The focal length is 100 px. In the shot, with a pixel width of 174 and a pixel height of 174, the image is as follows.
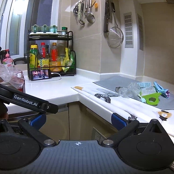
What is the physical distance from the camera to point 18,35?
0.73 meters

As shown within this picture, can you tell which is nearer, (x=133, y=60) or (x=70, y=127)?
(x=70, y=127)

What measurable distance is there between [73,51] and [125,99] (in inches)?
26.53

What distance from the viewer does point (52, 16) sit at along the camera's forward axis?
842 millimetres

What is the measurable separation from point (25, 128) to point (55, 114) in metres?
0.39

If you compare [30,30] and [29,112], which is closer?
[29,112]

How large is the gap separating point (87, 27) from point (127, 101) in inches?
24.85

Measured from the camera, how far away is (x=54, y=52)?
74.4 centimetres

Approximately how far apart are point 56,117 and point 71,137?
0.18m

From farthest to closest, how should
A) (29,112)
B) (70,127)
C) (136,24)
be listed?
(136,24) → (70,127) → (29,112)

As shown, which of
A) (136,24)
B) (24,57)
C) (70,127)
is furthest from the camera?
(24,57)

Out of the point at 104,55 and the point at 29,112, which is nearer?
the point at 29,112

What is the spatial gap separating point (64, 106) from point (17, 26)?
3.114 feet

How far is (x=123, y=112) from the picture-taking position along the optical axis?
27.8 cm

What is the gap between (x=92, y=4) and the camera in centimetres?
56.7

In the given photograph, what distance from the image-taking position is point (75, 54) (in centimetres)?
83.1

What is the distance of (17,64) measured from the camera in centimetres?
77.9

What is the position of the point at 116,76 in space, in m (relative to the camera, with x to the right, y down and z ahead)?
(0.225, -0.085, 0.748)

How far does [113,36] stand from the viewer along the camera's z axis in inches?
23.68

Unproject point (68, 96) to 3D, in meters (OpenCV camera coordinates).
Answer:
(-0.080, 0.042, 0.435)

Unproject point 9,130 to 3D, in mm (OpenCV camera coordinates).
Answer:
(-60, 35, 56)

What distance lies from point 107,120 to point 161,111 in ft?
0.72

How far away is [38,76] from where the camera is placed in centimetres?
68.7
